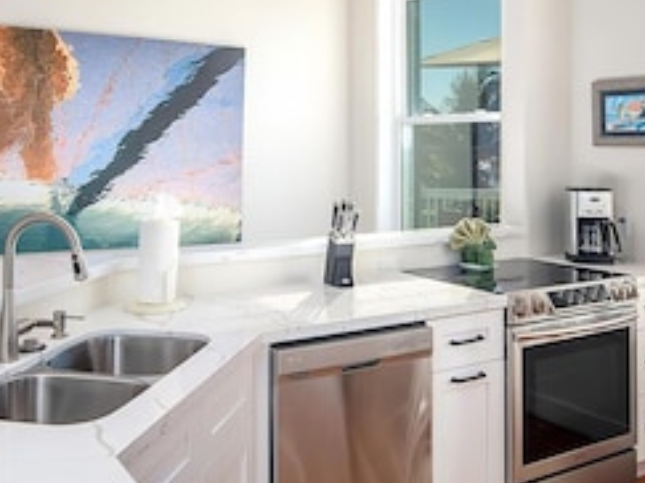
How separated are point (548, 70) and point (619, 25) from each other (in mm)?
375

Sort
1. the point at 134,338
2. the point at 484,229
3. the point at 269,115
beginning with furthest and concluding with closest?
the point at 269,115
the point at 484,229
the point at 134,338

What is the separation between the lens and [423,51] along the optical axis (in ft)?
14.9

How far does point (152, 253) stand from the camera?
2.31 metres

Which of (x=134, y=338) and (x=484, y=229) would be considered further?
(x=484, y=229)

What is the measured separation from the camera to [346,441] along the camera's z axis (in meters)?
2.35

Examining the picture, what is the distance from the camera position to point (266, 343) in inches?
86.0

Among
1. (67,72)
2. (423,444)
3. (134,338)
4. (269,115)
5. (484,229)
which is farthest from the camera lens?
(269,115)

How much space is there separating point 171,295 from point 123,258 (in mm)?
277

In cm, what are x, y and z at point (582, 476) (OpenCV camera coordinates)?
(99, 87, 292)

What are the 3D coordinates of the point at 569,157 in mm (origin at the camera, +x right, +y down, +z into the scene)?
(1227, -437, 3563)

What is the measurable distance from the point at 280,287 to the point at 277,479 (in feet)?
2.49

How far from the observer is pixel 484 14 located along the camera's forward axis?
4074 millimetres

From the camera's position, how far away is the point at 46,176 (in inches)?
149

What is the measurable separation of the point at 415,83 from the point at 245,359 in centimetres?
302

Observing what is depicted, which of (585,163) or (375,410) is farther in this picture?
(585,163)

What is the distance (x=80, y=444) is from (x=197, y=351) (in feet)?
2.35

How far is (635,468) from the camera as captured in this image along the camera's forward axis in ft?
10.2

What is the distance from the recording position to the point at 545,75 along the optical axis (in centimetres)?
342

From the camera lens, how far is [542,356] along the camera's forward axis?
2768 millimetres

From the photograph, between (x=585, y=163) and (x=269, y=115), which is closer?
(x=585, y=163)

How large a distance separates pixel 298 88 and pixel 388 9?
2.64 feet

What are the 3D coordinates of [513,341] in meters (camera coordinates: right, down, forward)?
(0.69, 0.34, 2.68)
